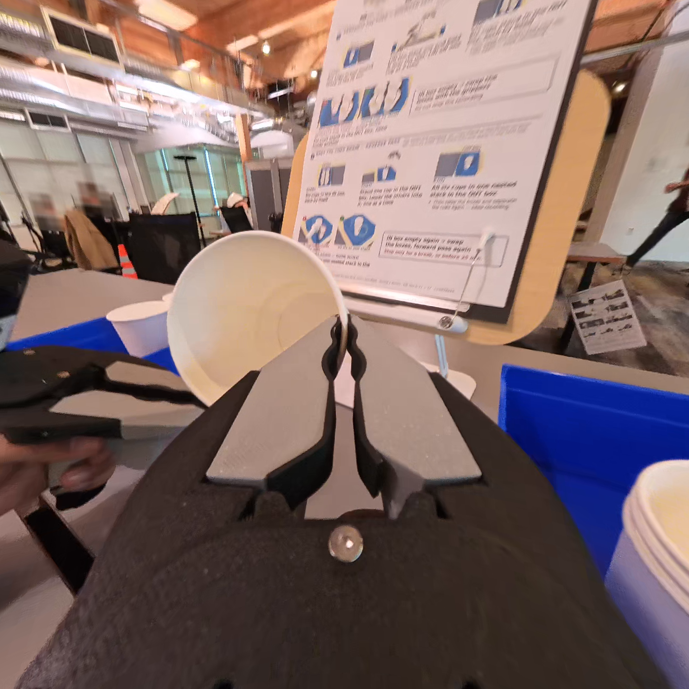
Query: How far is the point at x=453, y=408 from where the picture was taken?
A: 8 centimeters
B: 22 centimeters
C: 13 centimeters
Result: A
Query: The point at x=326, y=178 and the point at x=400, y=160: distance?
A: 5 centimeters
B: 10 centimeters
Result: B
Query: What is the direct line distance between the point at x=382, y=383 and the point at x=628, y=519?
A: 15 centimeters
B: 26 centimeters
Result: A
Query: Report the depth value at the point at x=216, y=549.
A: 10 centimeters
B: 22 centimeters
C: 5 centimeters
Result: C
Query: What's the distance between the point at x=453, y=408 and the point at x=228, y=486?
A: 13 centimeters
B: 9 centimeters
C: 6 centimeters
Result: C
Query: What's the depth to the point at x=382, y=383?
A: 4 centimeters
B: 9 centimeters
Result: B
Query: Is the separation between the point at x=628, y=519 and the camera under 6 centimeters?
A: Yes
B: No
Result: B
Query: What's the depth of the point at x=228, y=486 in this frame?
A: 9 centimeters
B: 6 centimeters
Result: B
